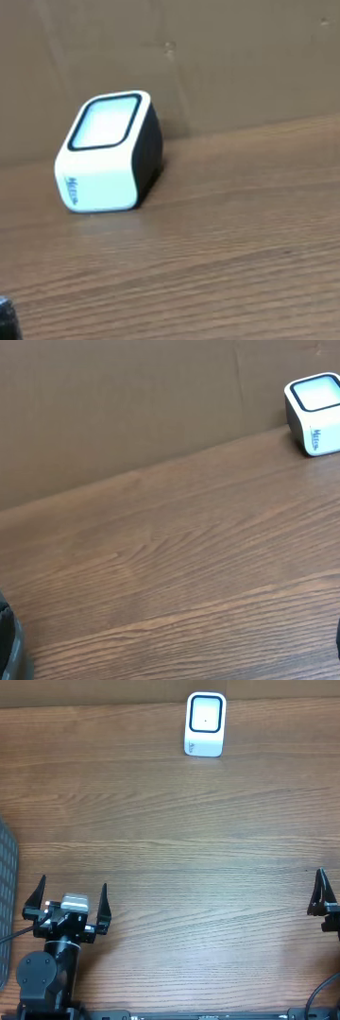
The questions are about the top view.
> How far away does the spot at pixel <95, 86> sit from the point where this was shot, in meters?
Roughly 0.67 m.
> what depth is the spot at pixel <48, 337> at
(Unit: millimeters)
Roughly 400 mm.
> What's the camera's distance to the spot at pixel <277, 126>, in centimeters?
Roughly 61 cm.
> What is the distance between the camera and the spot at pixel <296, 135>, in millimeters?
Roughly 577 mm.
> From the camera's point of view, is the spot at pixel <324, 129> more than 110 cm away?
No.
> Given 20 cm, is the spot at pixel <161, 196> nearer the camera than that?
No.
